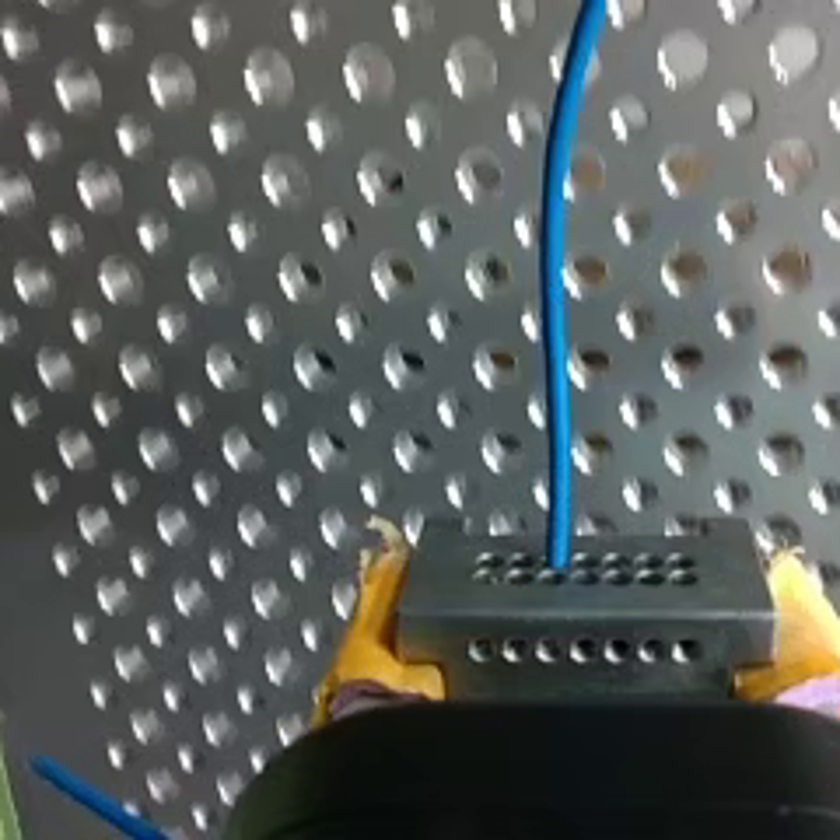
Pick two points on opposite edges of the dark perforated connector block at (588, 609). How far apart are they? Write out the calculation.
Real size ≈ 4.0 cm
Endpoints: (400, 612), (771, 607)
Apparent size = sqrt((771 - 400)^2 + (612 - 607)^2) = 371 px
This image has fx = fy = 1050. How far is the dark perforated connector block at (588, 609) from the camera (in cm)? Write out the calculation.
Depth = focal length * real size / apparent size = 1050 * 4.0 / 371 = 11.3 cm
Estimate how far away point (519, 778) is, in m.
0.080
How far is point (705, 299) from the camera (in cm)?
21.2
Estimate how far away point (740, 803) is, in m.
0.077
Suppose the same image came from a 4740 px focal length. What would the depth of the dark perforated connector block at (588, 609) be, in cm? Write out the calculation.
Depth = focal length * real size / apparent size = 4740 * 4.0 / 371 = 51.1 cm
